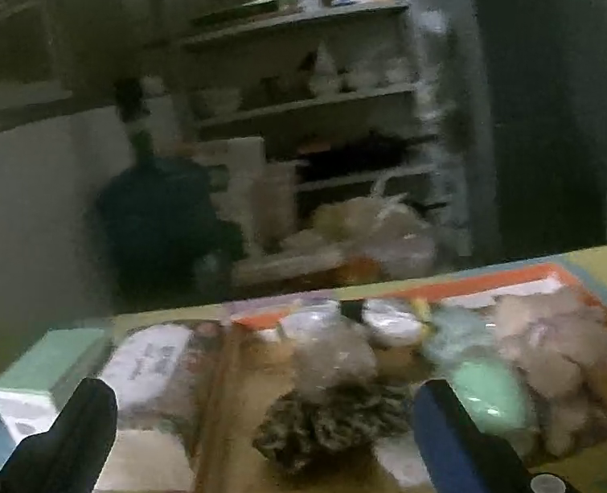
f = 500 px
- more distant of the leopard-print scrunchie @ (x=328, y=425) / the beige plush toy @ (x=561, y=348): leopard-print scrunchie
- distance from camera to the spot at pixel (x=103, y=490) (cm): 27.9
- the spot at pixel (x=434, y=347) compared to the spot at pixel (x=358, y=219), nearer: spot at pixel (x=434, y=347)
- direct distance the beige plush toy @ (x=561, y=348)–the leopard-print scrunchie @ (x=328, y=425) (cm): 13.5
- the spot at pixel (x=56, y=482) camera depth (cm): 7.4
